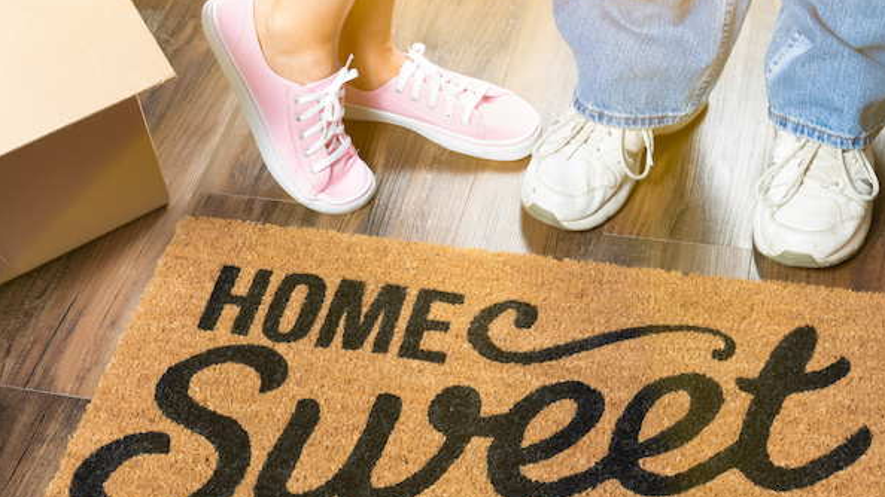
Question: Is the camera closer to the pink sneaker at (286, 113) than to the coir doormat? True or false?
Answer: false

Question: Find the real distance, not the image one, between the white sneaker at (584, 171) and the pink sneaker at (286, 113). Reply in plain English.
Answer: About 0.29 m, straight-line.

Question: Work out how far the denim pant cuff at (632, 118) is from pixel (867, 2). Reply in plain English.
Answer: Estimated: 0.24 m.

